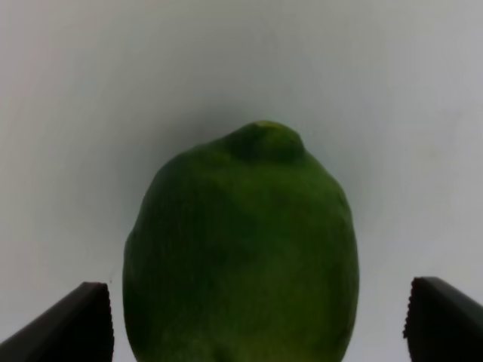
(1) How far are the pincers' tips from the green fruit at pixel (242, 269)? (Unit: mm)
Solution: 33
